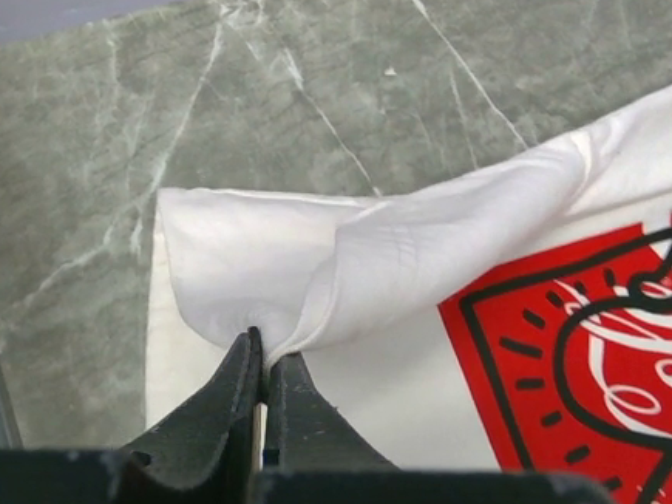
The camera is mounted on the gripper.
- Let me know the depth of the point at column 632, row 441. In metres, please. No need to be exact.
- 0.32 m.
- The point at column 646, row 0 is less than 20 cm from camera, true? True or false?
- False.
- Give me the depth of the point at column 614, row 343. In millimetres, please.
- 339 mm.
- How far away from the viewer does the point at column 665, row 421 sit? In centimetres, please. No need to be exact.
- 33 cm.
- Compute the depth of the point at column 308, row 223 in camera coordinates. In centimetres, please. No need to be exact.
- 28 cm.
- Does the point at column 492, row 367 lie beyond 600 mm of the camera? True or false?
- False.
